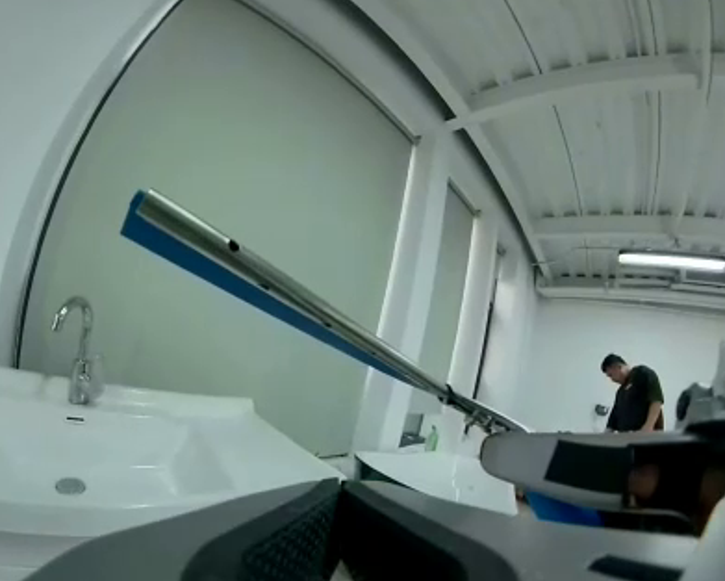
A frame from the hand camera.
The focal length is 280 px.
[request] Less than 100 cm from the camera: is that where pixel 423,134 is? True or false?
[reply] False
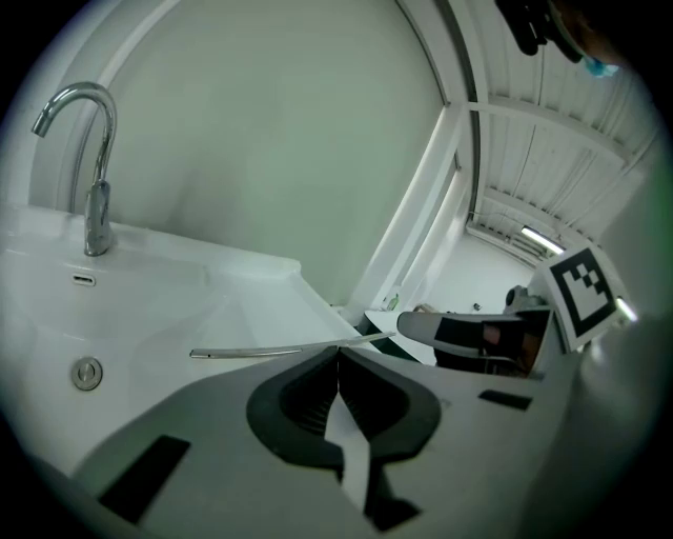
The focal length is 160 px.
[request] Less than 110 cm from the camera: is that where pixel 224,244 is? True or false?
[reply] True
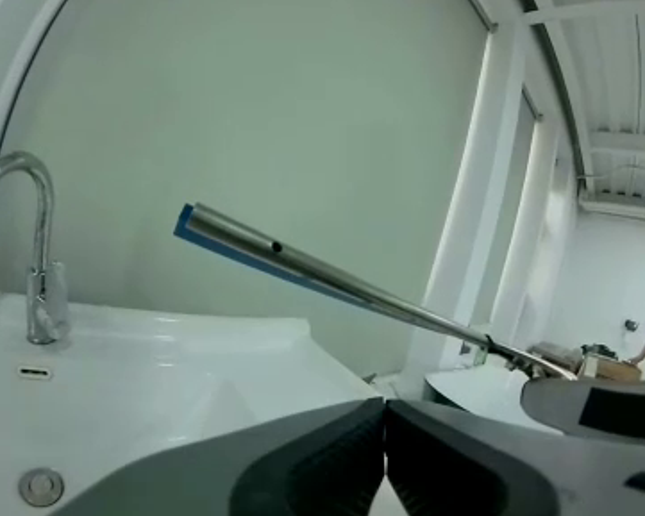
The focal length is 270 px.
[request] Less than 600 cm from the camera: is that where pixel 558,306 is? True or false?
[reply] True
